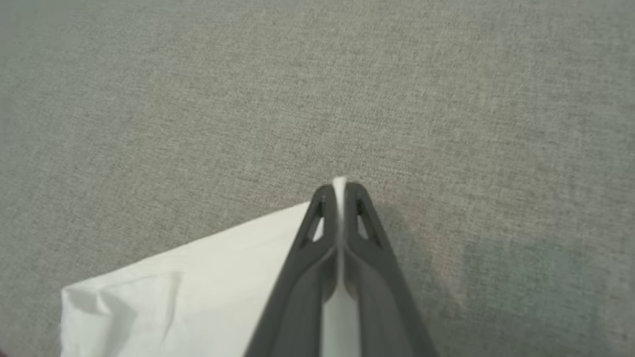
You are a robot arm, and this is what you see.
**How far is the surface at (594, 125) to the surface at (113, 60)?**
23.6 cm.

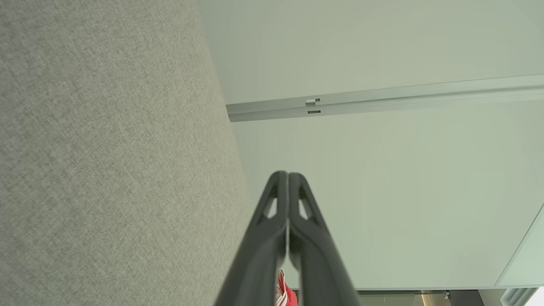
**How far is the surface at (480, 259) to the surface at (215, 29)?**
113.1 cm.

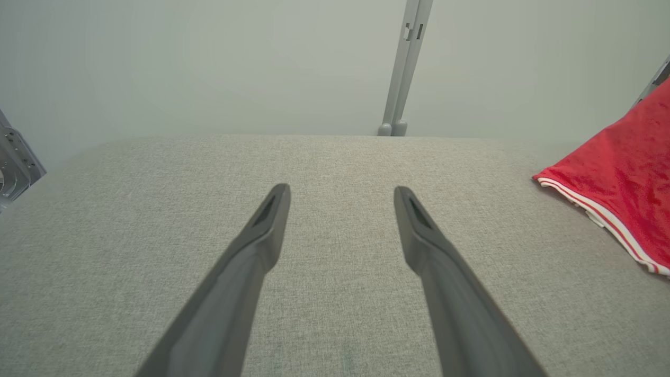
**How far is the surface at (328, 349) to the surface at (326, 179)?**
18.1 cm.

